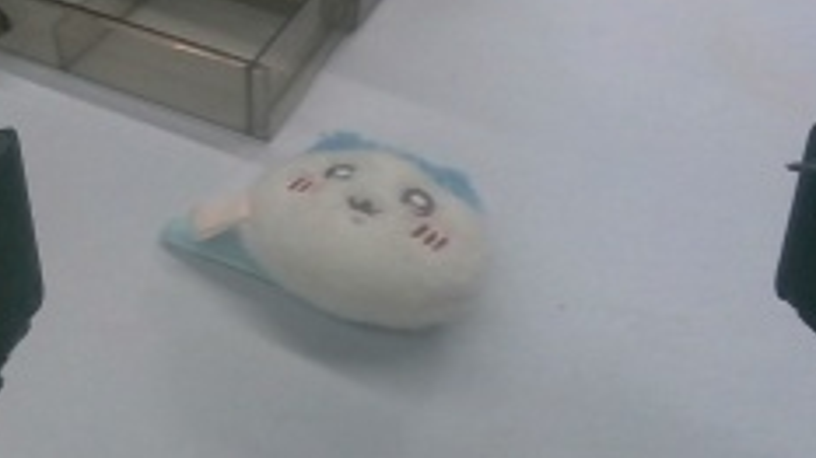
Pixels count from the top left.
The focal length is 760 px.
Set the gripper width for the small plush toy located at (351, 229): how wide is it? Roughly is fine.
0.04 m

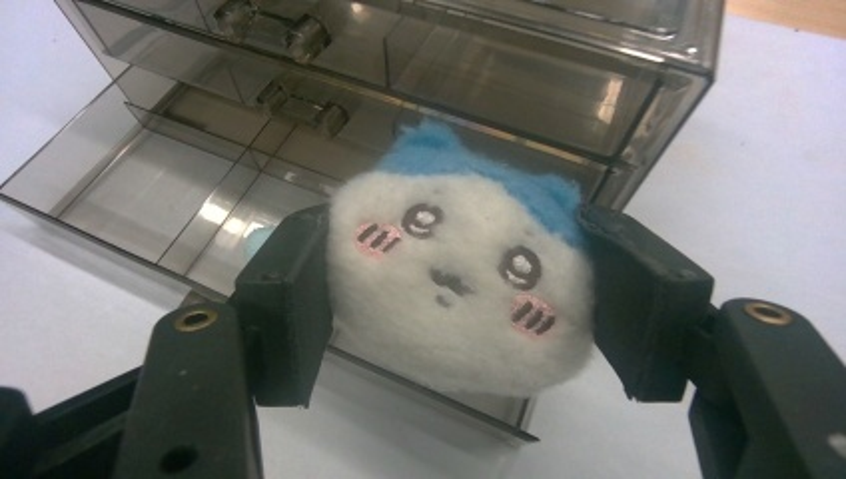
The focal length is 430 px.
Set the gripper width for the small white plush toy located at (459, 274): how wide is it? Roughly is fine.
0.05 m

